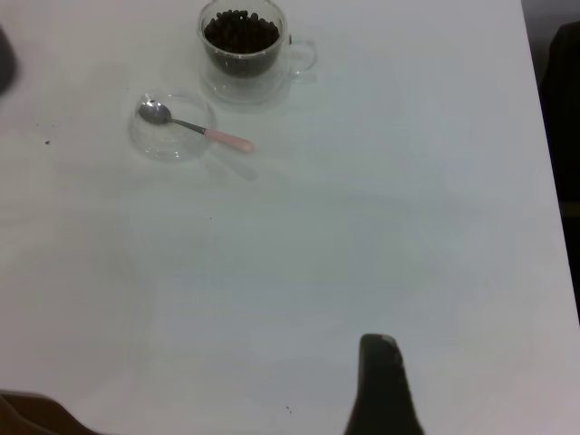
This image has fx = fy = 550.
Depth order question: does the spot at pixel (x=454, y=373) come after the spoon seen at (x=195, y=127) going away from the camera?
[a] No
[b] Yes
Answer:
a
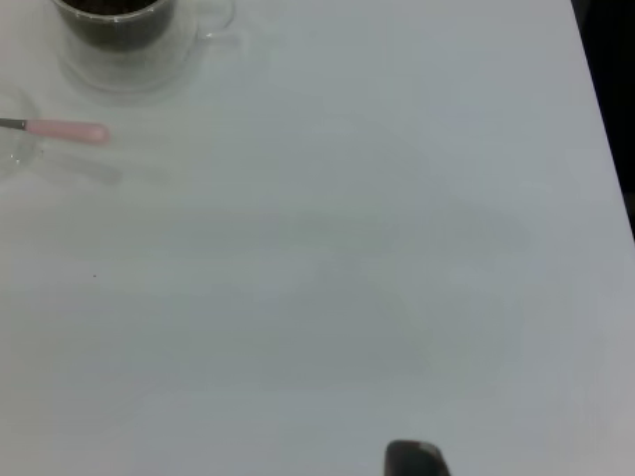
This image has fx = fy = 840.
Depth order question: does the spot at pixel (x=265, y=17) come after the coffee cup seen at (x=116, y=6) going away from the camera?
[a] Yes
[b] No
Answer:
a
